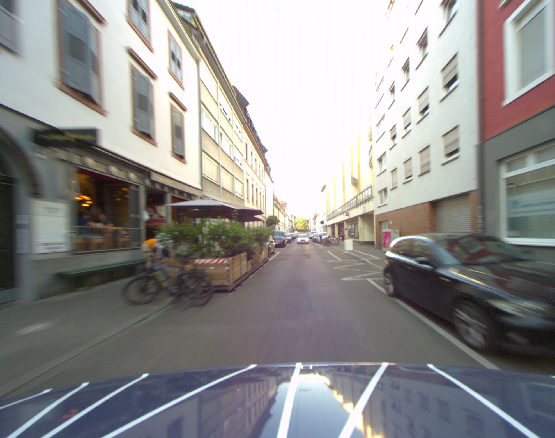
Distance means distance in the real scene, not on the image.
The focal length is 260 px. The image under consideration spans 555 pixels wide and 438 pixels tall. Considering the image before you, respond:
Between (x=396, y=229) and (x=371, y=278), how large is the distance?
26.0 ft

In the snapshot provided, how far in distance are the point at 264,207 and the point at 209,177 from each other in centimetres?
2320

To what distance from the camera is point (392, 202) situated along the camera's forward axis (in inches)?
631

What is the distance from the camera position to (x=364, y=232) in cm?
2553

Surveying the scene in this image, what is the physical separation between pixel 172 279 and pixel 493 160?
30.6 feet

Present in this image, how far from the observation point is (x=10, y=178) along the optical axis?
5671mm

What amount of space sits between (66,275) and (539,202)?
11.8 metres

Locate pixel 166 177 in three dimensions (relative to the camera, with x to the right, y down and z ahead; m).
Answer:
(-4.51, -1.66, 11.14)

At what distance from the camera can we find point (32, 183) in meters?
5.90

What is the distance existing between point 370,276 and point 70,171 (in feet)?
30.2

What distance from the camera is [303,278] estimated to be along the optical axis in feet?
29.0

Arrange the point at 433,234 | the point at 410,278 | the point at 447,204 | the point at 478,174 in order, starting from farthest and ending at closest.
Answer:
1. the point at 433,234
2. the point at 447,204
3. the point at 478,174
4. the point at 410,278

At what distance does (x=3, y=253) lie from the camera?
18.3 ft

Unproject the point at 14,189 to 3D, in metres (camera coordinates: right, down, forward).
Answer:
(-5.26, -0.57, 5.72)

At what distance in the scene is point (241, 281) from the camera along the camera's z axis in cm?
806

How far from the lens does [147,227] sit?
11.3 m

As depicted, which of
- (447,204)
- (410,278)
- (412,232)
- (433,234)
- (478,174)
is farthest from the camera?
(412,232)

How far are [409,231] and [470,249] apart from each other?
1038 cm

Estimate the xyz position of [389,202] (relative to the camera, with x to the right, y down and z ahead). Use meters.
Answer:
(7.66, -1.13, 16.77)

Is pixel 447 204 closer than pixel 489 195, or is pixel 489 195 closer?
pixel 489 195

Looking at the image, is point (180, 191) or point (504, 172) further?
point (180, 191)

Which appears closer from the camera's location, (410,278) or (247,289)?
(410,278)

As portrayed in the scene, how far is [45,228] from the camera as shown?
20.1 ft
